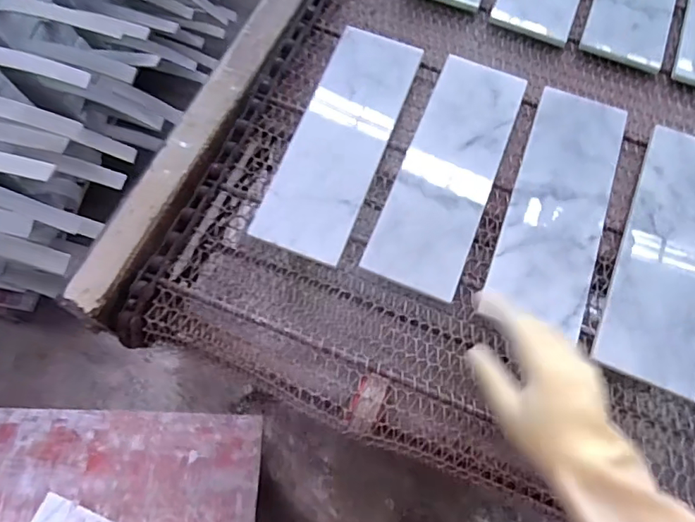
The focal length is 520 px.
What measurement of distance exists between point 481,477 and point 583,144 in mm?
403

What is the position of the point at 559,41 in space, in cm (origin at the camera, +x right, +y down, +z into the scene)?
(28.9, -29.8, 70.6)

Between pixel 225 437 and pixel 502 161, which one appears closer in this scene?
pixel 502 161

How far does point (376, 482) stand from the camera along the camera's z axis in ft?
3.816

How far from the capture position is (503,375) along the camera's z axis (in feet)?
1.356

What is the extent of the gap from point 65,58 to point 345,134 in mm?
787

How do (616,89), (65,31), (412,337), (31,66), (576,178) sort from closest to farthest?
(412,337), (576,178), (616,89), (31,66), (65,31)

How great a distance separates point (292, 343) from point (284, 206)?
15.5cm

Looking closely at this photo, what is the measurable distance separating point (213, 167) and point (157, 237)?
0.351 feet

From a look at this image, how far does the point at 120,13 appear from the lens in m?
1.274

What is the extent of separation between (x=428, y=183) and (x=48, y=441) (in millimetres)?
940

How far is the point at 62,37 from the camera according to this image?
3.850 feet

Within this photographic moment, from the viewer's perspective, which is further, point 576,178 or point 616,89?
point 616,89

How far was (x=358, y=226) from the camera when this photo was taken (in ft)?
1.904

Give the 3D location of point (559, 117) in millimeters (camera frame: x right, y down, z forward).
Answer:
(262, -177, 640)

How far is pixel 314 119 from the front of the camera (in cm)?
62.2

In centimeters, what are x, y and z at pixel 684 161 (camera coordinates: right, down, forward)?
(40.4, -11.9, 62.3)

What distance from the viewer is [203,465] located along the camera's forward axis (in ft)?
3.353

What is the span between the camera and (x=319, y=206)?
58.6cm

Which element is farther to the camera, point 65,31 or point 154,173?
point 65,31

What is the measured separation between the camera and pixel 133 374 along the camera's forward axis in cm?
128.1

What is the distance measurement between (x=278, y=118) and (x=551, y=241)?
356 millimetres

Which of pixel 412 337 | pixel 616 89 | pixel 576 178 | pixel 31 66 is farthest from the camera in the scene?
pixel 31 66
